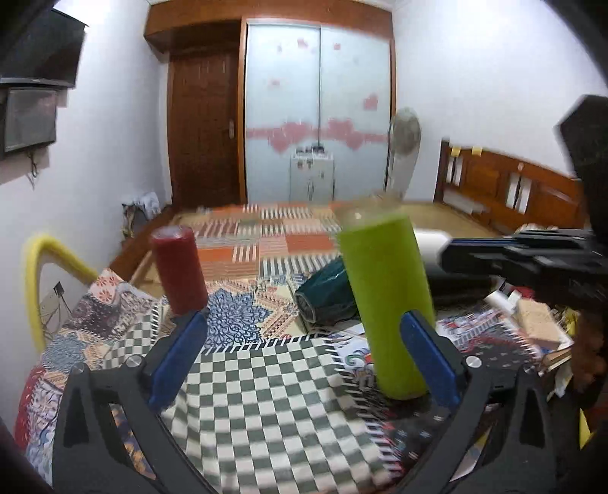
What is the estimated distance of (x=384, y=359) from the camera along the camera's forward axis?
157 millimetres

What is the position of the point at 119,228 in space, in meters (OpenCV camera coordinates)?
(-1.426, -0.123, 1.375)

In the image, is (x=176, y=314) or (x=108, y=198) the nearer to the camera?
(x=176, y=314)

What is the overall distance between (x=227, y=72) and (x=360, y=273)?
9.388ft

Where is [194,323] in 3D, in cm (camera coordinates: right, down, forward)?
(-5.1, 3.7, 9.5)

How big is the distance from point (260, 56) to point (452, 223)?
6.813 feet

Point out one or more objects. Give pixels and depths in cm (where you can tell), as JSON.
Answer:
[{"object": "dark green cup", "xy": [327, 300], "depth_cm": 26.5}, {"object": "red cup", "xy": [179, 274], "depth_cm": 24.6}, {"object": "yellow tube", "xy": [32, 288]}]

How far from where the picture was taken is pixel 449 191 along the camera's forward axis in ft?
4.956

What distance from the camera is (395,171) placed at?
220.9 cm

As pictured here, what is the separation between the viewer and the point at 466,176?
4.281 feet

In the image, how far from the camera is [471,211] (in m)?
1.304

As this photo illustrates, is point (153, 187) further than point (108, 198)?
Yes

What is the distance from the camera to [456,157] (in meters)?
1.361

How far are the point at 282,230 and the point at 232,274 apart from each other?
38.8 cm

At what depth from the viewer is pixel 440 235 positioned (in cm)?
34.6

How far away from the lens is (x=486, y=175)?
112.6cm

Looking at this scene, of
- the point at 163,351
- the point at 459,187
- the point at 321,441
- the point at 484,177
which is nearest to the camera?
the point at 163,351

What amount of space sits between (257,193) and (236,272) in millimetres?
1545
